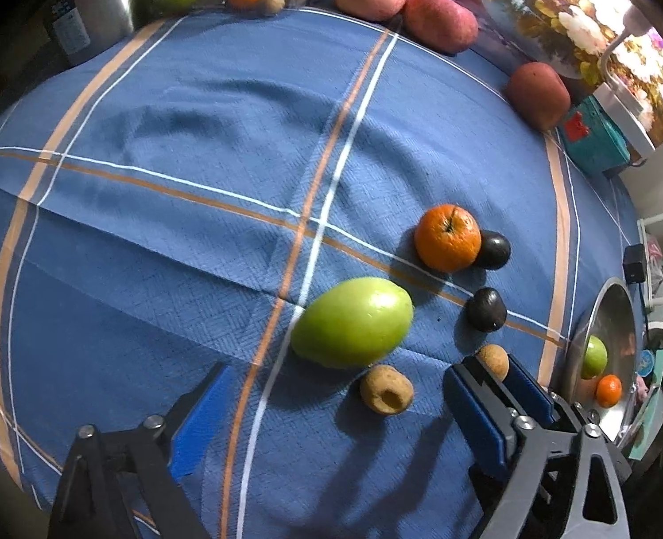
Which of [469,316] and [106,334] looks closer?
[106,334]

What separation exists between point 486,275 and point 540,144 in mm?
190

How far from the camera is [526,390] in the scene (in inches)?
4.83

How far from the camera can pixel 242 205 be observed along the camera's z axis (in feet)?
0.439

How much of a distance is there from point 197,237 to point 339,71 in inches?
6.12

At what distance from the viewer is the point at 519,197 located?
17.6cm

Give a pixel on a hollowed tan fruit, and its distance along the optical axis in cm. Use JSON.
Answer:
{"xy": [386, 389], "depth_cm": 11.4}

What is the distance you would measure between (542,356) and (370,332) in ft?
0.560

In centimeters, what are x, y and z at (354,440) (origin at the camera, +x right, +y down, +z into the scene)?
(1.2, 9.2, 12.6)

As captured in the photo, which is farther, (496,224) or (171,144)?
(496,224)

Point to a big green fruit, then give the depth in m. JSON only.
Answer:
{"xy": [353, 323], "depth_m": 0.103}

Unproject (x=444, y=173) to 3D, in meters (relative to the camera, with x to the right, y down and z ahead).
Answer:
(0.073, -0.064, 0.160)

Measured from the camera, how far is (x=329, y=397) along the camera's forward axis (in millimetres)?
128

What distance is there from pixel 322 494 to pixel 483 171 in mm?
241

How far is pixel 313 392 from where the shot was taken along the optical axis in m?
0.127

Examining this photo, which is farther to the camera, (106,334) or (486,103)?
(486,103)

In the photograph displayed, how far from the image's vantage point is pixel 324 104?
0.488 ft

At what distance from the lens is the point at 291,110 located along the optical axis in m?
0.147

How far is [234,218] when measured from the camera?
132 millimetres
